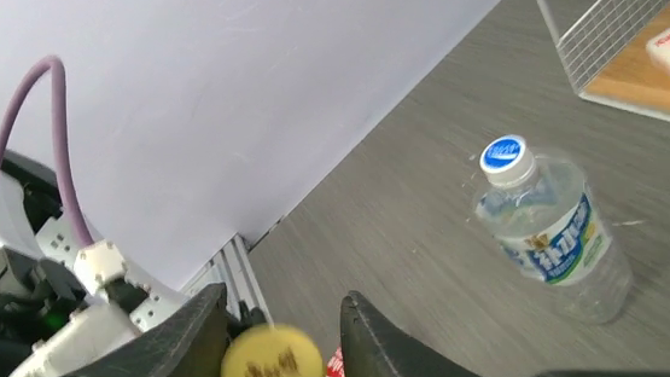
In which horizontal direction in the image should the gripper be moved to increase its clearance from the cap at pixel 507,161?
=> left
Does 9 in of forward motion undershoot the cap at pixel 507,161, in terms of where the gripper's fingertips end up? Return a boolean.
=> false
